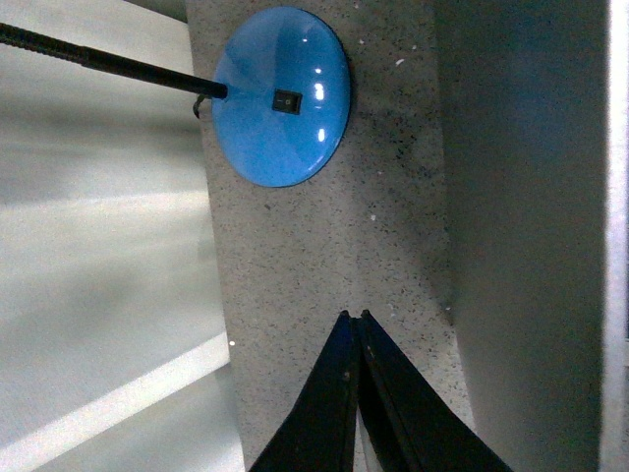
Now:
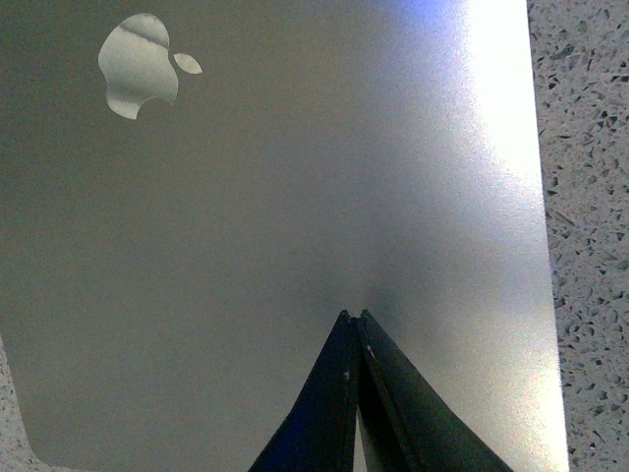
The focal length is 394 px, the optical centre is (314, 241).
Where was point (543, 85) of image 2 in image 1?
out of view
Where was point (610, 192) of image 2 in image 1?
out of view
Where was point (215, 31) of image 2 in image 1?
out of view
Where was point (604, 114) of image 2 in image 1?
out of view
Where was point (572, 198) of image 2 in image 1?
out of view
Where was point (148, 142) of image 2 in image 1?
out of view
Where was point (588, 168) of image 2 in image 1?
out of view
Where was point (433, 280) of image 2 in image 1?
out of view
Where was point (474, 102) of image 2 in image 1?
out of view
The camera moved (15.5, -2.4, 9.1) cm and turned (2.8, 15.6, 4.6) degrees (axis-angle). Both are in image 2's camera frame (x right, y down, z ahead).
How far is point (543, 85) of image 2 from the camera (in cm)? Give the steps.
In image 1: out of view, so can't triangulate
Estimated depth ≈ 9.7 cm
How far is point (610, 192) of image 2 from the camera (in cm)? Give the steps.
In image 1: out of view, so can't triangulate
Estimated depth ≈ 9.8 cm
